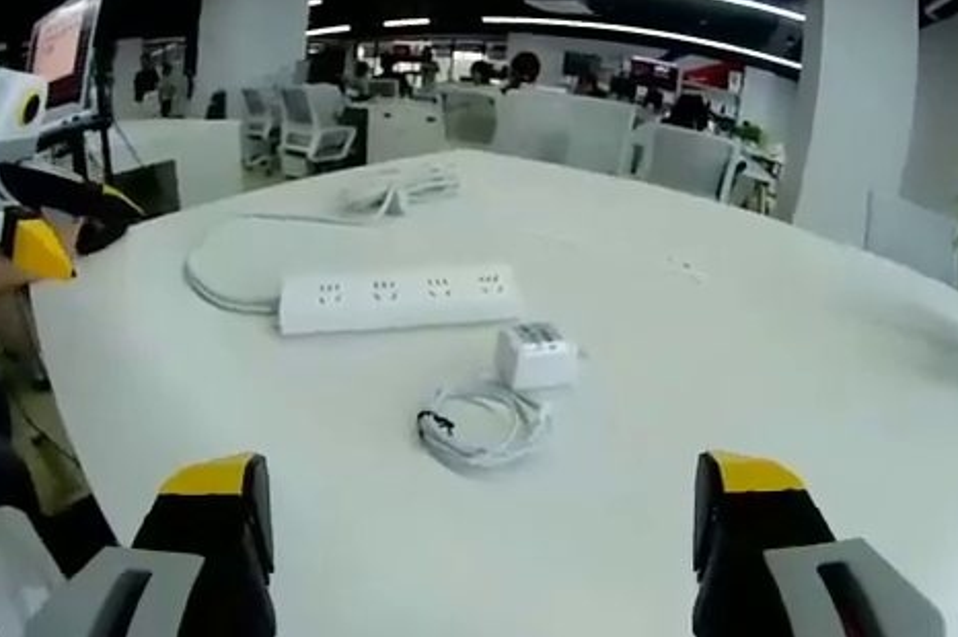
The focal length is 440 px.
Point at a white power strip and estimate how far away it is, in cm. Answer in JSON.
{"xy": [399, 296], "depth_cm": 34.5}
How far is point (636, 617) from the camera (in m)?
0.139
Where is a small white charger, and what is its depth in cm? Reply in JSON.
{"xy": [537, 354], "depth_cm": 27.7}
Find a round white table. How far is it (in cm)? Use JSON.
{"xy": [751, 401], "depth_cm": 28.3}
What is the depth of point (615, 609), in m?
0.144
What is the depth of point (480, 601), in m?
0.149
